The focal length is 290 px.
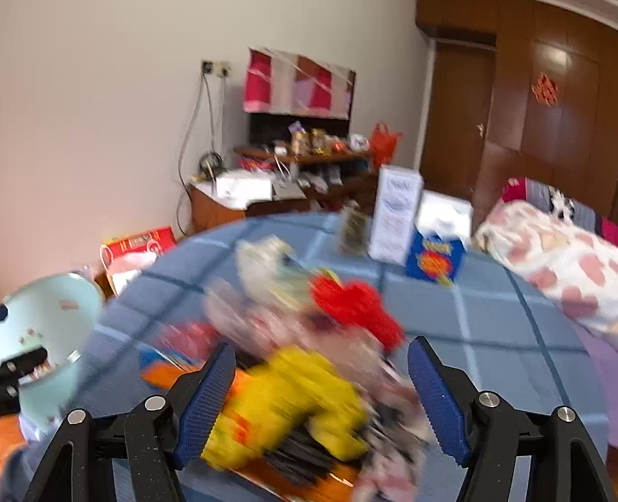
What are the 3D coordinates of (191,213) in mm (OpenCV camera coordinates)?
(-650, -214, 1537)

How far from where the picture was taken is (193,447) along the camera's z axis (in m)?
0.064

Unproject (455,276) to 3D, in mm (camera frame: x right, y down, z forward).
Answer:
(198, 33, 364)

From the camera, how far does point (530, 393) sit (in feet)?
0.643

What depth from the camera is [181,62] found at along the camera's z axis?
3.786 feet

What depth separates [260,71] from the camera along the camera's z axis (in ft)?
4.278

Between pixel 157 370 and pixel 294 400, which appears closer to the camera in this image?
pixel 294 400

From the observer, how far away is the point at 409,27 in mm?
2567

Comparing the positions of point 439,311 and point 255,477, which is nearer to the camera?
point 255,477

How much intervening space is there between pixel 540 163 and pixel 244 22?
9.720 feet

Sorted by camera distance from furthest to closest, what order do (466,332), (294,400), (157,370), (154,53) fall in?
(154,53) > (466,332) > (157,370) > (294,400)

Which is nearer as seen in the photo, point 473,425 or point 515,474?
point 473,425

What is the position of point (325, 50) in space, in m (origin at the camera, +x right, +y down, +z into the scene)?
(0.113, -1.511, 1.839)

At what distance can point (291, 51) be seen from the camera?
1.622 m

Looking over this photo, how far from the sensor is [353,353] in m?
0.167

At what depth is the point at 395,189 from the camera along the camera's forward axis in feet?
1.221

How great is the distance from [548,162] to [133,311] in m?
3.437

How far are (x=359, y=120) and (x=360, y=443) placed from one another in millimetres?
2726

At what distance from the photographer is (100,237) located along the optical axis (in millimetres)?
1172

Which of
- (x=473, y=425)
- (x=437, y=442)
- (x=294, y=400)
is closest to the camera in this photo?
(x=473, y=425)

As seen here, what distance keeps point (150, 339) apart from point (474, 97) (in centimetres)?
406.5

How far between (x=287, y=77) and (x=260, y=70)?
0.669 ft

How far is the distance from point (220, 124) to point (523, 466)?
1.734m
